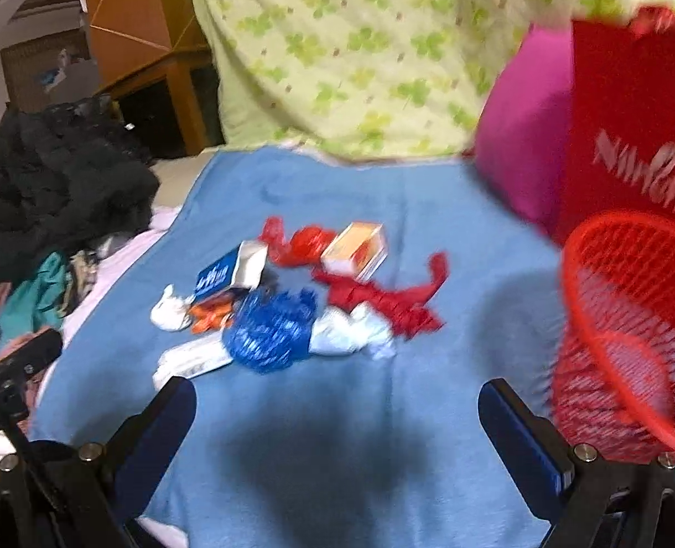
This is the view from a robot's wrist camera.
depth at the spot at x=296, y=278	18 inches.
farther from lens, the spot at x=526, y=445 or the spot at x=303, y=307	The spot at x=303, y=307.
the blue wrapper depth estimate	13 inches.
